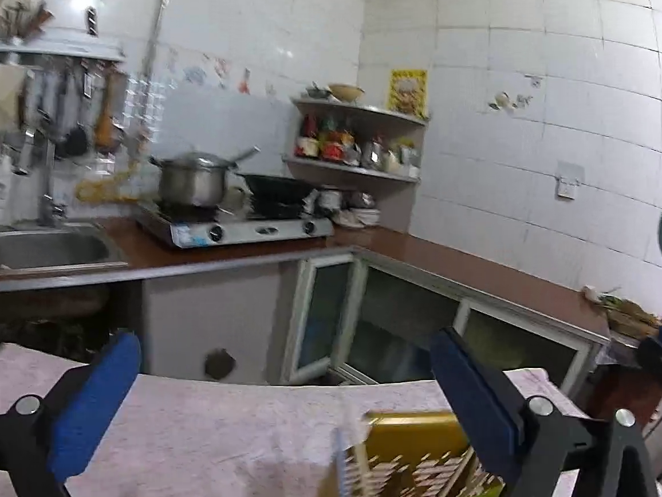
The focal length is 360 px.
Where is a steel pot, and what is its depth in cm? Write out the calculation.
Location: (192, 179)
Endpoints: (204, 152), (209, 206)
Size in the image = sqrt((209 - 204)^2 + (206 - 152)^2) = 54 px
True size ≈ 17.9 cm
Depth = focal length * true size / size in the image = 360 * 17.9 / 54 = 119.3 cm
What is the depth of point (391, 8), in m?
1.83
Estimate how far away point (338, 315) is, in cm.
156.6
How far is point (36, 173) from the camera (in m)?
1.03
